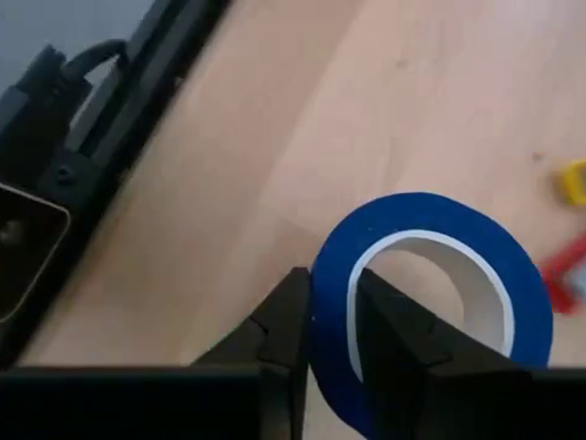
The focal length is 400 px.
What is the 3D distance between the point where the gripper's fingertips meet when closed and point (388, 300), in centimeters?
2.7

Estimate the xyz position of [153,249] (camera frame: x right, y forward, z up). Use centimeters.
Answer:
(-5.3, 15.1, -1.1)

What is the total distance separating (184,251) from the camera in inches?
5.96

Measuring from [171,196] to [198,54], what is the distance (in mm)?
61

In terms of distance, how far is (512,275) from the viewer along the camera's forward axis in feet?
0.352

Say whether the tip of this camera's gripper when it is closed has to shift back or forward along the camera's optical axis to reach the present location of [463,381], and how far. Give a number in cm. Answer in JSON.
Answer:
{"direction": "back", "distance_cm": 5.6}

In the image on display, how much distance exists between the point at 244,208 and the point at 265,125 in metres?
0.035

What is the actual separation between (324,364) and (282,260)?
0.204 ft

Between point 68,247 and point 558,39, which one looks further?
point 558,39

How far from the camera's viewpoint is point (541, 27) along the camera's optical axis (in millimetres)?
172

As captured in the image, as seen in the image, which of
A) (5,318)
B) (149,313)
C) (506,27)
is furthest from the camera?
(506,27)

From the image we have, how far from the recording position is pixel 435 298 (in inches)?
6.04

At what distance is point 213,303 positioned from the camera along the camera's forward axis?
14.9 centimetres

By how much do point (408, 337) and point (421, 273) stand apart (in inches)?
3.64

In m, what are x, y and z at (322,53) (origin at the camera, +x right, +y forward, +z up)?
(0.013, 0.165, 0.070)

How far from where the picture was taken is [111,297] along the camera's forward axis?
148mm

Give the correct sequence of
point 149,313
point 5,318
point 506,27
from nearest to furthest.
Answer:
point 5,318 < point 149,313 < point 506,27

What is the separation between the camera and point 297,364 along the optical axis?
0.068 metres

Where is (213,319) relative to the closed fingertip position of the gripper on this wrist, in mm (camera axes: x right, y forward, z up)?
(-42, 39, -19)

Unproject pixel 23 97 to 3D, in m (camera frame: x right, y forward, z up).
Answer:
(-0.079, 0.115, 0.036)

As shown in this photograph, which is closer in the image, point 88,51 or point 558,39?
point 88,51

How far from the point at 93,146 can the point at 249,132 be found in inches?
2.35

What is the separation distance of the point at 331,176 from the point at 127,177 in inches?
3.15

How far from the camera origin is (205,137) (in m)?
0.158

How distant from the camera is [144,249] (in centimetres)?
15.1

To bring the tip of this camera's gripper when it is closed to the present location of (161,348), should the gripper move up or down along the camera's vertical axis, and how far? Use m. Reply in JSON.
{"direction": "down", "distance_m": 0.029}
